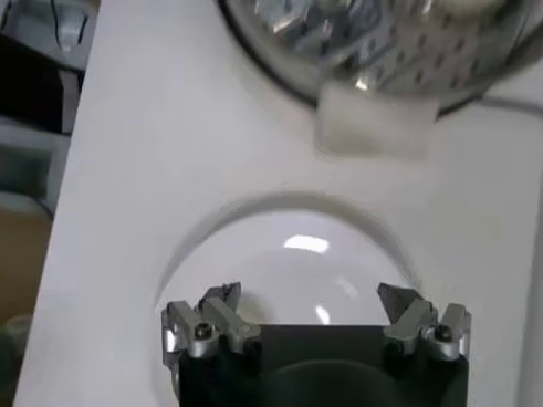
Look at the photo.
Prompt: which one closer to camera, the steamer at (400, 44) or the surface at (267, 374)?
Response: The surface at (267, 374) is closer to the camera.

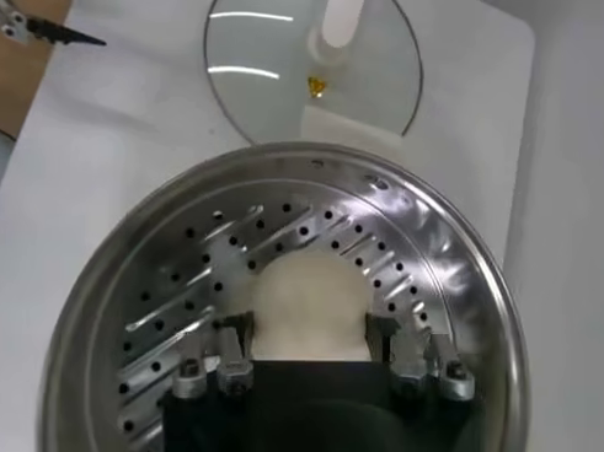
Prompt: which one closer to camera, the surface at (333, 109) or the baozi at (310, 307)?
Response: The baozi at (310, 307) is closer to the camera.

